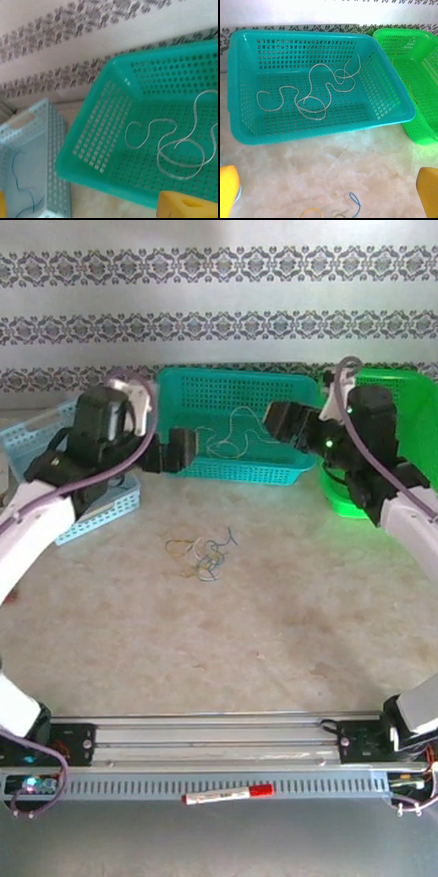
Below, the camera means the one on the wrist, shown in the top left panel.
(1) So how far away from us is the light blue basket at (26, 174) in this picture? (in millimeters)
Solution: 587mm.
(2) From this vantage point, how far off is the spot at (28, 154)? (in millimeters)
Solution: 628mm.
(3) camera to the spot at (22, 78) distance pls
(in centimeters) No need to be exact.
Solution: 69cm.
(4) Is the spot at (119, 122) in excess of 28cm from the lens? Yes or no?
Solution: Yes.
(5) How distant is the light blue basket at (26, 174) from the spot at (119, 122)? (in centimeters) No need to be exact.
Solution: 27cm.
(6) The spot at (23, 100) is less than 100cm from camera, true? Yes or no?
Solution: Yes.
